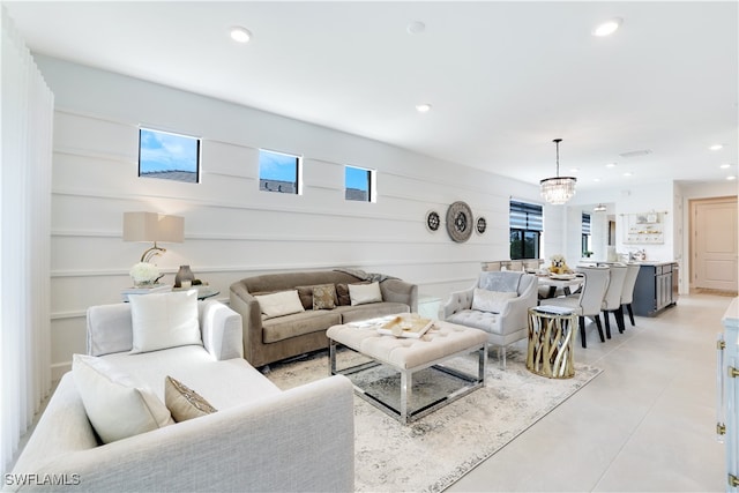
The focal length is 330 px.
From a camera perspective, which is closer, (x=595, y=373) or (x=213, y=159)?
(x=595, y=373)

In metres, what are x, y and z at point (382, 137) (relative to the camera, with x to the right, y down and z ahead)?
(0.20, -1.65, 5.04)

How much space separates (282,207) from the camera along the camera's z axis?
4.24 meters

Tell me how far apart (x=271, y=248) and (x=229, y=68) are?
200cm

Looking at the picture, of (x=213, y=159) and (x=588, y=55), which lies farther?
(x=213, y=159)

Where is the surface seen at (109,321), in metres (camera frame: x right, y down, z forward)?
(-1.84, 0.53, 2.34)

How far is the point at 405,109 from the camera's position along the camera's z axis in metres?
3.94

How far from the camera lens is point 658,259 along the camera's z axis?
7.75 meters

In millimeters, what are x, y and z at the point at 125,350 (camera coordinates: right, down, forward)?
(-1742, 741, 2361)

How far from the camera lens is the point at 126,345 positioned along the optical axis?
93.4 inches

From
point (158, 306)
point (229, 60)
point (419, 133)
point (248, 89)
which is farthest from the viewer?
point (419, 133)

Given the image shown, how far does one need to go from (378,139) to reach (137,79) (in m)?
3.04

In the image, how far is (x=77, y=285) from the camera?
303 cm

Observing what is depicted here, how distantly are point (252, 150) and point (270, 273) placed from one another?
1507mm

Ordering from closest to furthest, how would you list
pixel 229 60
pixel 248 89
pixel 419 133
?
pixel 229 60, pixel 248 89, pixel 419 133

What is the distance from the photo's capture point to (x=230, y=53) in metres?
2.79

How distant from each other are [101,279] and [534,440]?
3820 mm

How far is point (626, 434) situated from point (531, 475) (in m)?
0.86

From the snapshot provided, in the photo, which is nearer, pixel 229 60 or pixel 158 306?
pixel 158 306

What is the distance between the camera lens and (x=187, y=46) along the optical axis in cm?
270

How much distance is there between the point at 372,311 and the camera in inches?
153

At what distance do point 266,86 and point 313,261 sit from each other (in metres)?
2.18

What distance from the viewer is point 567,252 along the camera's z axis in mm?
9484
